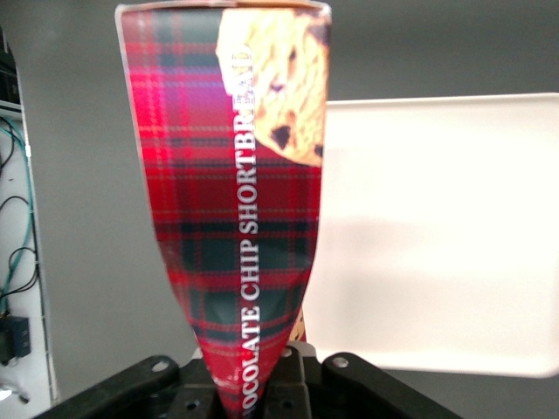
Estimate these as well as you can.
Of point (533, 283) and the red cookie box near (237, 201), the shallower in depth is the red cookie box near (237, 201).
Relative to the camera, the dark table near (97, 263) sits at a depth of 0.424 metres.
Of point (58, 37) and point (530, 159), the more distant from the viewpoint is point (58, 37).
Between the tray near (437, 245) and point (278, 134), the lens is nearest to point (278, 134).
